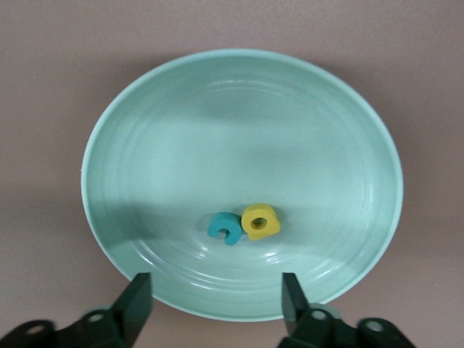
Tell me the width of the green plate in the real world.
Roughly 7.5 inches.
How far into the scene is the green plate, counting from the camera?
Roughly 6.8 inches.
